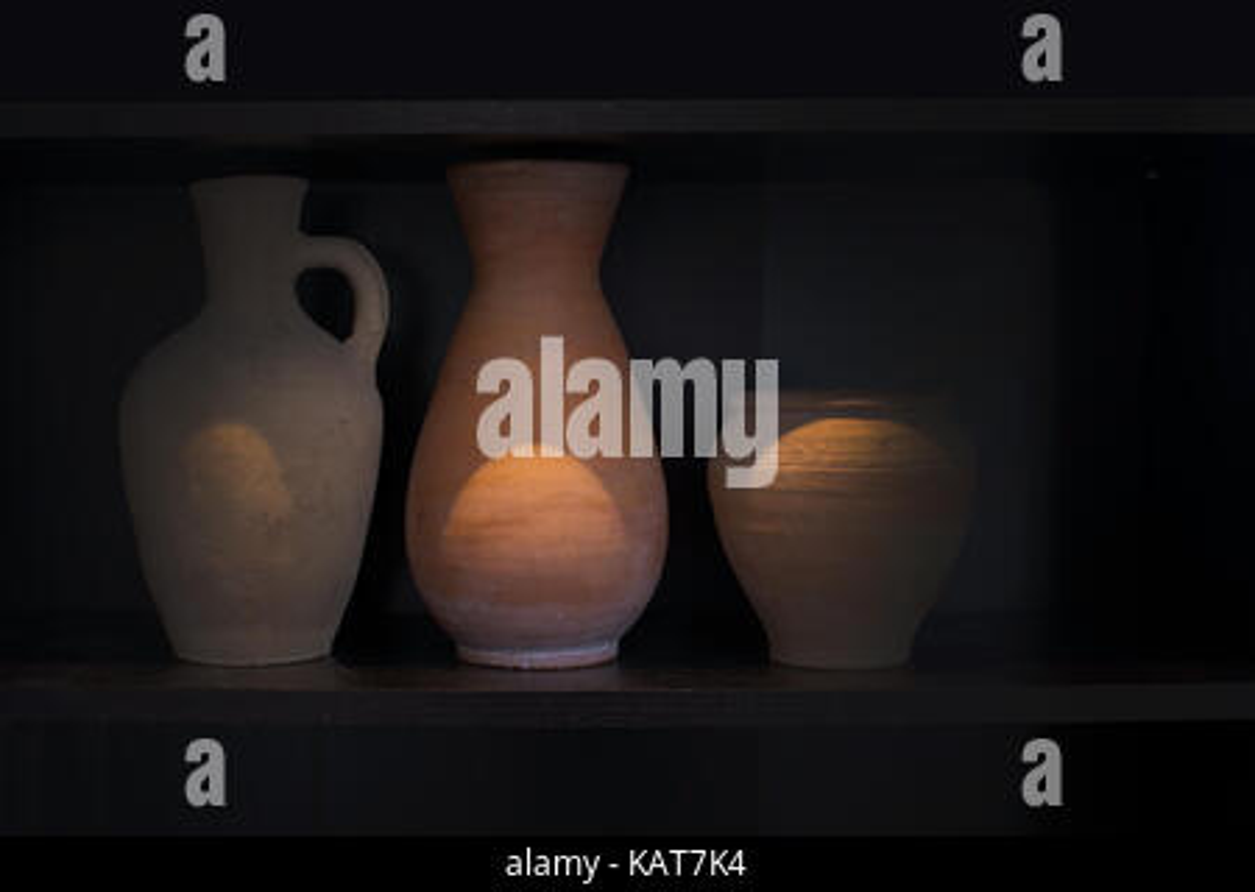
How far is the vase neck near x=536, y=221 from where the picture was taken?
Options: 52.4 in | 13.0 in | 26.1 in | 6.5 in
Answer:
52.4 in
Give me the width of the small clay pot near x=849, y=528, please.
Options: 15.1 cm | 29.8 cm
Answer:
15.1 cm
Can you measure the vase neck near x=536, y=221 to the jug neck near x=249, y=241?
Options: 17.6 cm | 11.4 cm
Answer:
17.6 cm
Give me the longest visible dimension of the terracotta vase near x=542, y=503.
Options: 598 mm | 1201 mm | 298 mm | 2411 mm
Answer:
298 mm
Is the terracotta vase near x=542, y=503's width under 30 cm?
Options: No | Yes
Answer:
Yes
